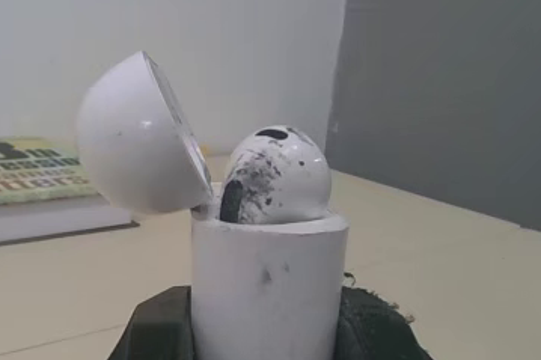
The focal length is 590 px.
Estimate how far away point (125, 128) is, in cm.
6.9
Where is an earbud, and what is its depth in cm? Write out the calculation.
Position in the image: (278, 173)
Edge pixels: (226, 175), (330, 175)
Size in pixels = 330 - 226 = 104 px
Real size ≈ 1.3 cm
Depth = focal length × real size / size in pixels = 590 × 1.3 / 104 = 7.4 cm
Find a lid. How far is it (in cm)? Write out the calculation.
Position in the image: (140, 157)
Edge pixels: (103, 75), (166, 212)
Size in pixels = √((166 - 103)² + (212 - 75)²) = 151 px
Real size ≈ 1.9 cm
Depth = focal length × real size / size in pixels = 590 × 1.9 / 151 = 7.4 cm
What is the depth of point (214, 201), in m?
0.077
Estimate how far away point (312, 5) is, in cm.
90.0
